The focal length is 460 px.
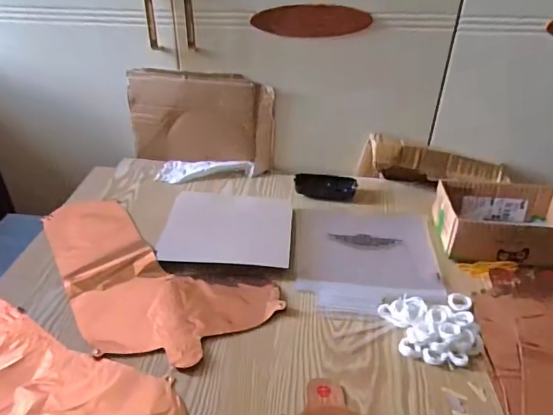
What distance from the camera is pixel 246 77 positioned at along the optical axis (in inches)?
33.60

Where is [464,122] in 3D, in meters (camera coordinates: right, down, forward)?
(0.338, -0.151, 0.858)

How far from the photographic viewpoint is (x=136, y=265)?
0.65 meters

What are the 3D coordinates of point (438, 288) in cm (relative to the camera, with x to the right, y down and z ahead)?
(22.0, 11.1, 62.8)

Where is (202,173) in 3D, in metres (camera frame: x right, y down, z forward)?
(-0.147, -0.065, 0.895)

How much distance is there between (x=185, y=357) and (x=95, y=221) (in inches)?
13.55

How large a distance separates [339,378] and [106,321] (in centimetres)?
30.1

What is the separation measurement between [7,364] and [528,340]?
0.63 m

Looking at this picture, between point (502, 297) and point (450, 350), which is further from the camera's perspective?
point (502, 297)

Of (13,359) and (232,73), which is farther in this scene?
(232,73)

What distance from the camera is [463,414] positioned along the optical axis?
1.554 ft

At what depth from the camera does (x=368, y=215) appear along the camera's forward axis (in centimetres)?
79.9

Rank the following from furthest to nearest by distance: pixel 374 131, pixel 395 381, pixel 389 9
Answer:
pixel 374 131 > pixel 389 9 > pixel 395 381

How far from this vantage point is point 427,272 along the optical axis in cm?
66.5

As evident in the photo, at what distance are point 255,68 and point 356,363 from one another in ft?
1.81

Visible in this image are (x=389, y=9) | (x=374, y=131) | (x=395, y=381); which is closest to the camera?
(x=395, y=381)

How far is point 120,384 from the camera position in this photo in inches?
19.31

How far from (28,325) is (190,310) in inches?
8.13

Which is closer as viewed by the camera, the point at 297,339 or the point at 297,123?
the point at 297,339

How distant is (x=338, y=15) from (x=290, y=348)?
0.56 meters

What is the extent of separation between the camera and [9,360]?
513 mm

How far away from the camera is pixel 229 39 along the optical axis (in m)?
0.81

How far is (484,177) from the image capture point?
33.21 inches
